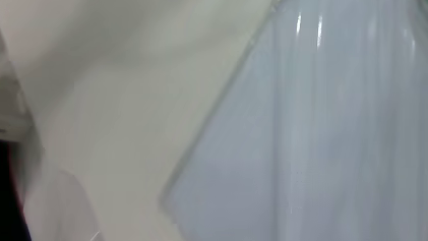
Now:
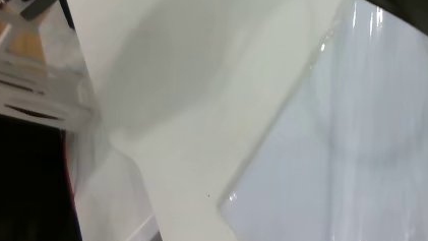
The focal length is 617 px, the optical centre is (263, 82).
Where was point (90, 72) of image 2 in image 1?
[22, 83]
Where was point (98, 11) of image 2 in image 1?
[25, 18]
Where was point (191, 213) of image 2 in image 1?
[137, 224]
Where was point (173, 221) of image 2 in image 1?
[119, 234]
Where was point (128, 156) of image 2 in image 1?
[68, 169]
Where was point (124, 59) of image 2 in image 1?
[56, 67]
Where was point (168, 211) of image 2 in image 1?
[113, 224]
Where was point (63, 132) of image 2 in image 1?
[6, 144]
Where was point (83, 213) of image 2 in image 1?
[34, 225]
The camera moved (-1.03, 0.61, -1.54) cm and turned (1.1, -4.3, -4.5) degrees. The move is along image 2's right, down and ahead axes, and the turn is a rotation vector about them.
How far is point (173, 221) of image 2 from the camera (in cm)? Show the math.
Same point in image 1: (119, 234)
Lens distortion: small
Without the rotation = (119, 234) rotated by (-1.1, 4.3, 4.5) degrees = (155, 234)
Shift in x = 155 − 173 = -18 px
Pixels from centre = 155 − 263 = -108 px
Depth = (focal length × move right − pixels from centre × move ahead) ÷ shift = (617 × (-1.03) − (-108) × (-1.54)) ÷ (-18) = (-635.51 − 166.32) ÷ (-18) = -801.83 ÷ (-18) = 44.5 cm
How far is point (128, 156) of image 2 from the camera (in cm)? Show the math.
Same point in image 1: (68, 169)
Lens distortion: small
Without the rotation = (68, 169) rotated by (-1.1, 4.3, 4.5) degrees = (111, 166)
Shift in x = 111 − 128 = -17 px
Pixels from centre = 111 − 263 = -152 px
Depth = (focal length × move right − pixels from centre × move ahead) ÷ shift = (617 × (-1.03) − (-152) × (-1.54)) ÷ (-17) = (-635.51 − 234.08) ÷ (-17) = -869.59 ÷ (-17) = 51.2 cm
